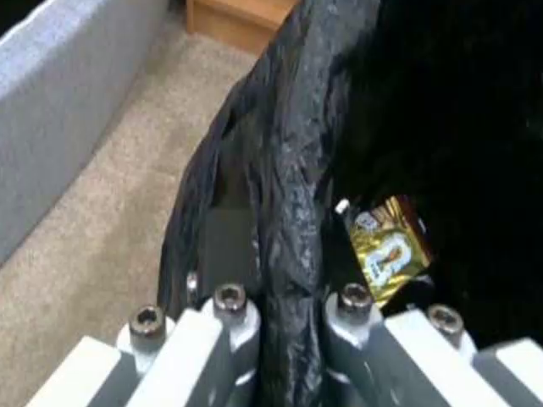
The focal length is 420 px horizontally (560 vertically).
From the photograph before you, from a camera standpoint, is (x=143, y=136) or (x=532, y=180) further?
(x=143, y=136)

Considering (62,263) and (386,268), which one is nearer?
(386,268)

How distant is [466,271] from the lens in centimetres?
28.7

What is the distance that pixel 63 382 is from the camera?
72mm

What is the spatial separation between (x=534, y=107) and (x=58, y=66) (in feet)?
1.457

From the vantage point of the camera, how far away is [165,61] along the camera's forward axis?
725mm

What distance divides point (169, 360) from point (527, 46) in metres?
0.208

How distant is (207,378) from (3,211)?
0.461m

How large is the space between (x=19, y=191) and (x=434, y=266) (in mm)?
432

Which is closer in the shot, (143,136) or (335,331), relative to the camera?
(335,331)

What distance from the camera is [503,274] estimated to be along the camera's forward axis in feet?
0.884

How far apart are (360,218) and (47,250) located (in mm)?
398

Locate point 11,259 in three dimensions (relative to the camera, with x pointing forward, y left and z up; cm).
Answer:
(47.5, 31.9, -5.2)

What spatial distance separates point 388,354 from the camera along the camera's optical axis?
0.085 meters

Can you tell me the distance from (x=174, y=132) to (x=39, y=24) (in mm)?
240

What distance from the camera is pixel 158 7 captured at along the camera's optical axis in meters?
0.692

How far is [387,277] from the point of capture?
28.9cm

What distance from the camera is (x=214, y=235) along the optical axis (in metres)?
0.110

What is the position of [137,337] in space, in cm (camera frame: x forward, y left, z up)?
(8.7, 2.9, -2.2)

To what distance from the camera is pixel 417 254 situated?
29.5cm

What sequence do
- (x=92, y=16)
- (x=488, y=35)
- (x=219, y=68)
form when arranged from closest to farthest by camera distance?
(x=488, y=35) → (x=92, y=16) → (x=219, y=68)

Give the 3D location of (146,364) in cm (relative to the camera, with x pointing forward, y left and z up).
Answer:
(8.6, 2.7, -2.6)

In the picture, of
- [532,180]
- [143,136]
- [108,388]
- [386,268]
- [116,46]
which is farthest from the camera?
[143,136]
